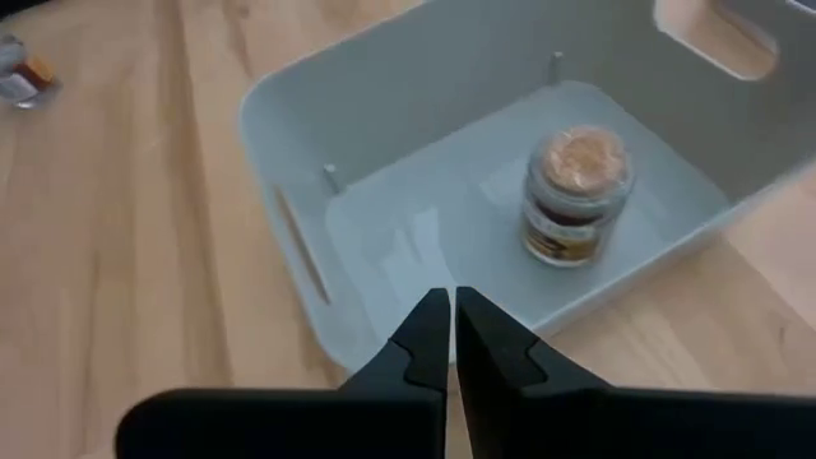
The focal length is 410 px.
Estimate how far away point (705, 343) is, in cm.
16.7
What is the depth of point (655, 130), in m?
0.219
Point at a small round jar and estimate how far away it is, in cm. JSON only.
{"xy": [579, 167], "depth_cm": 15.1}
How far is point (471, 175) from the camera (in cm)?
22.8
